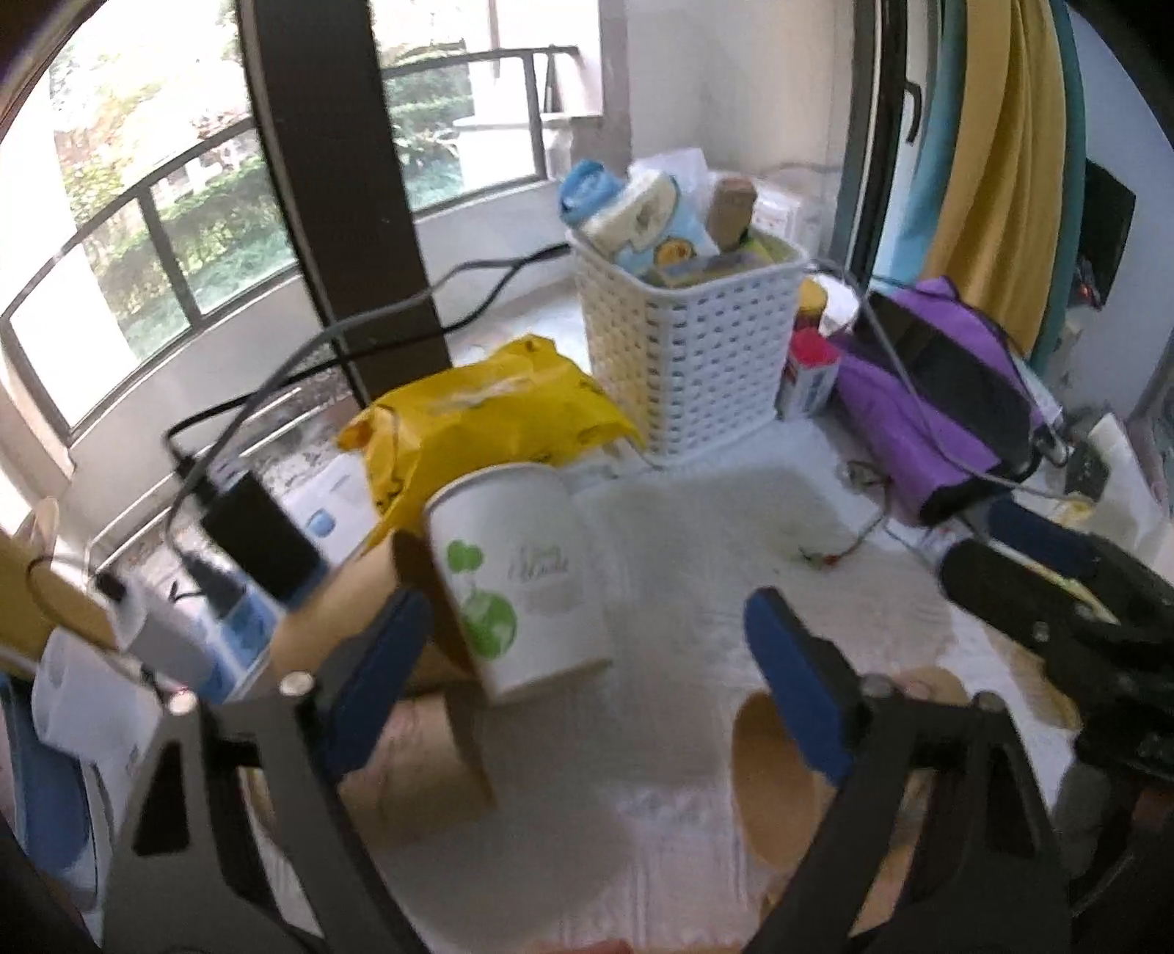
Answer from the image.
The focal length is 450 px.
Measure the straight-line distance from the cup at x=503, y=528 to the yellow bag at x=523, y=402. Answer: 6.8 cm
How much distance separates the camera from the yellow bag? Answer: 20.6 cm
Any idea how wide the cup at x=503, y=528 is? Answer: 5.5 cm
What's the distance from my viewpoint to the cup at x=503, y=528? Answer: 16.4 cm
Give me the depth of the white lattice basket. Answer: 20.0 cm
